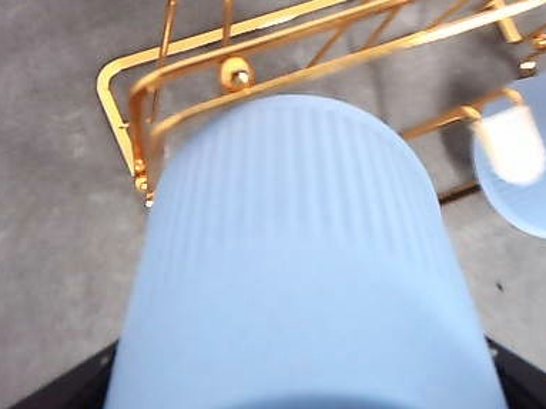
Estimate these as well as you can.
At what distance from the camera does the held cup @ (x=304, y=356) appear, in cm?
Maybe 7.5 cm.
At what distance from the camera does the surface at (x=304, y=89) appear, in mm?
Somewhere near 360 mm.
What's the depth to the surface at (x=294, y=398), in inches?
Around 2.8 in.
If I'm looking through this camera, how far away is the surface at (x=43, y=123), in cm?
Looks like 32.9 cm.
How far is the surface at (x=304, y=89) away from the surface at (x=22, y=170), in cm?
It's about 15.2 cm.
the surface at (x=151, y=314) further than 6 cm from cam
yes
